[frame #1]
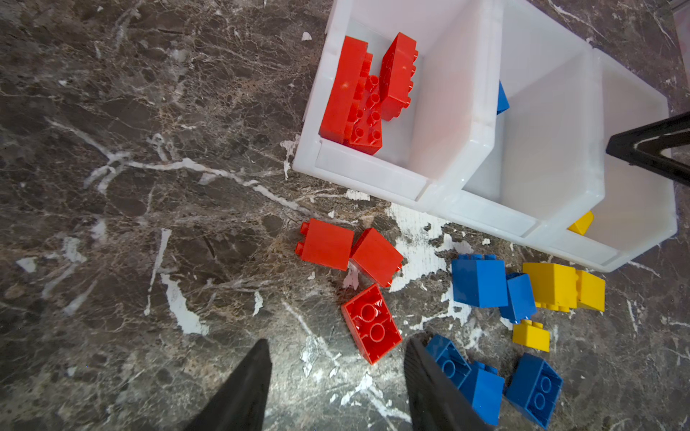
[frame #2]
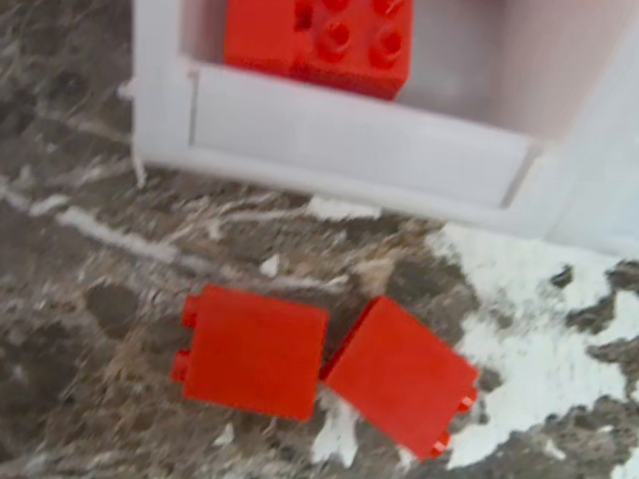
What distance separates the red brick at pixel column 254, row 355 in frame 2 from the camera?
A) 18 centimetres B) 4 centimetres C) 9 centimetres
A)
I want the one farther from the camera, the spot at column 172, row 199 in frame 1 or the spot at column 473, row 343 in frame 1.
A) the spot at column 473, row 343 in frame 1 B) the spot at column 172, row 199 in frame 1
A)
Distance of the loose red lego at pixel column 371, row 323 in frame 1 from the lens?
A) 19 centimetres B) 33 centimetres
A)
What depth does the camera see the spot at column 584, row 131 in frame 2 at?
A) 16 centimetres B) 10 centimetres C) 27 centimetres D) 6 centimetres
A)
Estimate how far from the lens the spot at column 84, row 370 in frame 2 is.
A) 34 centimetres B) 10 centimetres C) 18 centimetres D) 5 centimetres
C)
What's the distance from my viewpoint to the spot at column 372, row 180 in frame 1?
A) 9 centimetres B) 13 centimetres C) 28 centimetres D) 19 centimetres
D)
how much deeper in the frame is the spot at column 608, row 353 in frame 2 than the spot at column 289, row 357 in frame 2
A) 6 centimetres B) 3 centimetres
B)
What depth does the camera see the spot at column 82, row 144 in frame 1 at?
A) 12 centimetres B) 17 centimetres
B)
